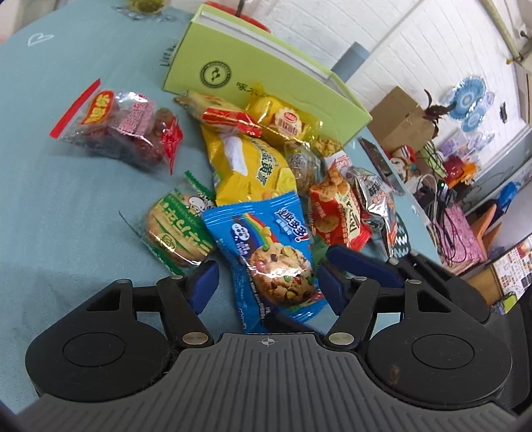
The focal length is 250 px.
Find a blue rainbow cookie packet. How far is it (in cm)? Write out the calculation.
Position in the image: (269, 253)
Opposite edges: (231, 272), (310, 249)
Size in the image = √((310 − 231)² + (272 − 249)²) = 82 px
Physical size ≈ 5.2 cm
Depth = focal length × physical size / size in the image = 250 × 5.2 / 82 = 15.9 cm
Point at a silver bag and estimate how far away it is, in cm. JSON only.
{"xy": [376, 196], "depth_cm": 27.0}
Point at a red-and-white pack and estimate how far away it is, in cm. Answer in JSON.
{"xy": [336, 213], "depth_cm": 23.1}
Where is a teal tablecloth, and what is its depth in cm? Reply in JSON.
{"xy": [66, 206], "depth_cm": 12.4}
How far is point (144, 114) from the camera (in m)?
0.166
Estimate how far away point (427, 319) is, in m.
0.062
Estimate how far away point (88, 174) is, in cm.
14.5
